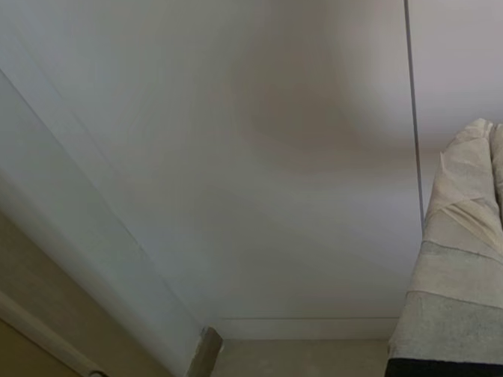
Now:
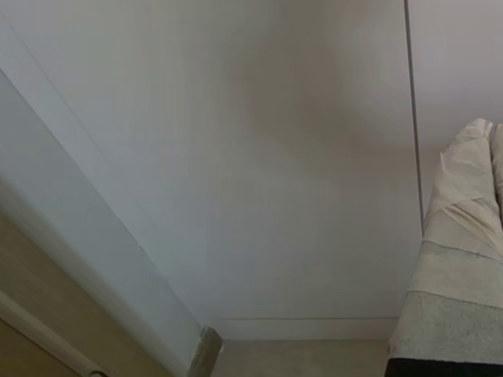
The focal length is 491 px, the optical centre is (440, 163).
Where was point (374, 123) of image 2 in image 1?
[374, 123]
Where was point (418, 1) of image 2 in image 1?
[417, 2]
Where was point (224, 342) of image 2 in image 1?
[225, 341]
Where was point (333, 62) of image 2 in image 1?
[332, 63]
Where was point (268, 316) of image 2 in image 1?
[268, 316]
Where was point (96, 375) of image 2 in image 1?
[95, 374]
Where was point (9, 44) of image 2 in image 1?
[8, 45]
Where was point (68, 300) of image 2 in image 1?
[68, 301]
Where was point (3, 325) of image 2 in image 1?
[3, 326]
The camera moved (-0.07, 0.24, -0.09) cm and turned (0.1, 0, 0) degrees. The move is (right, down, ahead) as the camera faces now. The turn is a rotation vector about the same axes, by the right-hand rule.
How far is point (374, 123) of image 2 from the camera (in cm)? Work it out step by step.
Same point in image 1: (374, 123)
Lens distortion: small
Corrected for the turn = (374, 123) rotated by (-0.1, 0, 0) degrees = (374, 124)
Disparity in y = 124 - 123 = 1 px, too small to triangulate
Depth: about 65.3 cm
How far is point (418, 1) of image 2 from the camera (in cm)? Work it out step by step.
Same point in image 1: (417, 2)
Lens distortion: small
Corrected for the turn = (417, 2) rotated by (-0.1, 0, 0) degrees = (417, 3)
Disparity in y = 3 - 1 = 2 px, too small to triangulate
Depth: about 53.2 cm
